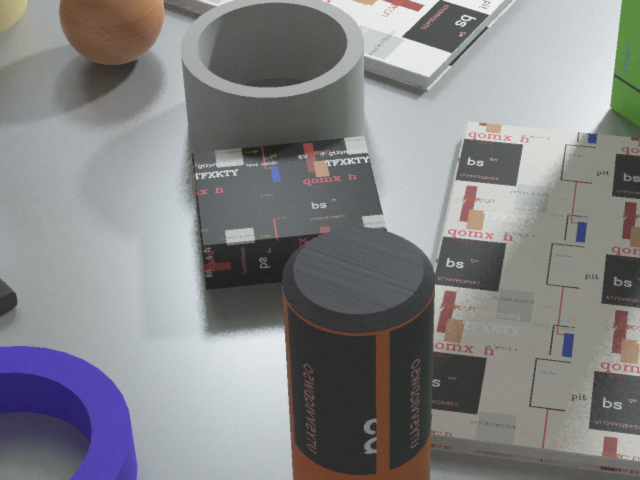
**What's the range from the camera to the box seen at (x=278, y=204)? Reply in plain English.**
It's about 755 mm away.

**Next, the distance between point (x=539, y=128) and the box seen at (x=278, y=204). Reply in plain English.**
roughly 153 mm

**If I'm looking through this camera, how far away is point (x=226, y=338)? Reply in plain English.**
Somewhere near 728 mm.

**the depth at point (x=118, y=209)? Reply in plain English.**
Approximately 798 mm.

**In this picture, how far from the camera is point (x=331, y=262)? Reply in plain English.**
Roughly 563 mm from the viewpoint.

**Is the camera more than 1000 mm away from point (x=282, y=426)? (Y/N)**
N

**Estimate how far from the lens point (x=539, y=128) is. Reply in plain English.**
Close to 824 mm.

